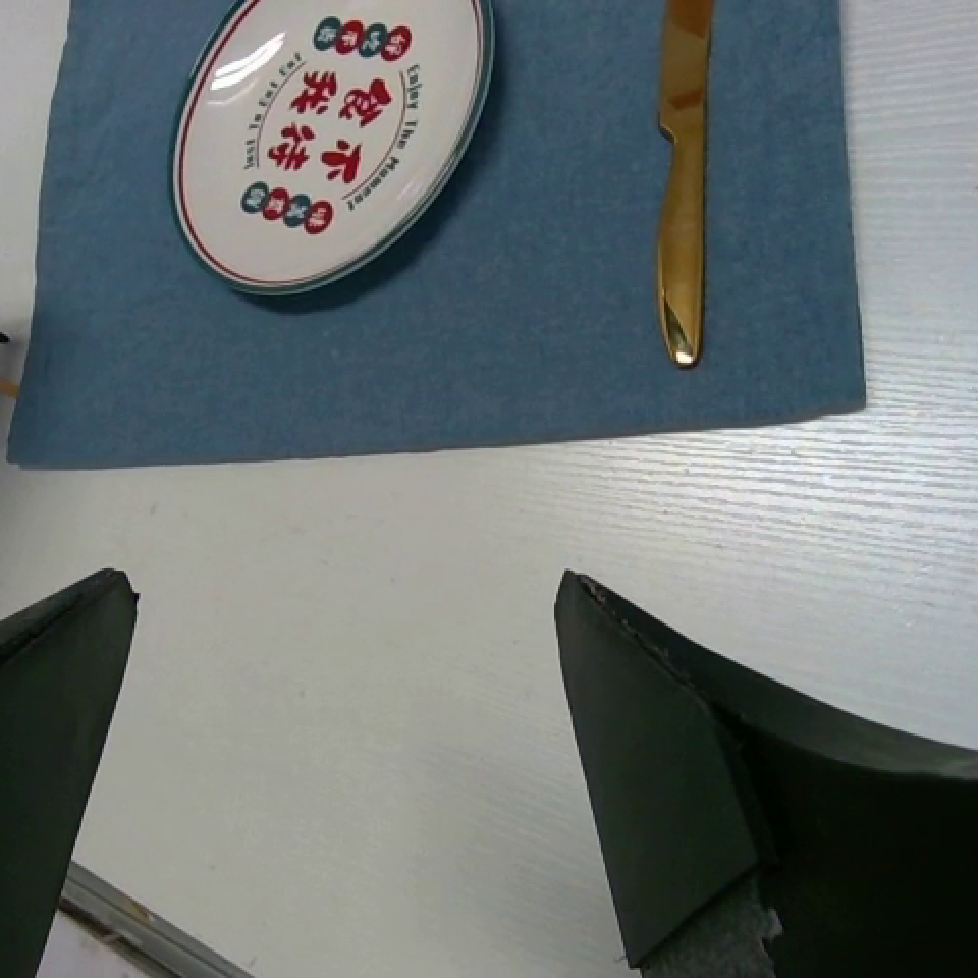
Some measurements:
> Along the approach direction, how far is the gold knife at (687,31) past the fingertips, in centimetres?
Approximately 27.4 cm
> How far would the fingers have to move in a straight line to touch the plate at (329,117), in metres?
Approximately 0.348 m
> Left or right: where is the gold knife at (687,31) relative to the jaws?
Right
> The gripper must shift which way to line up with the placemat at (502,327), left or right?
Right
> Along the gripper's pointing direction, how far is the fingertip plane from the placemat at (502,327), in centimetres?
Approximately 20.1 cm
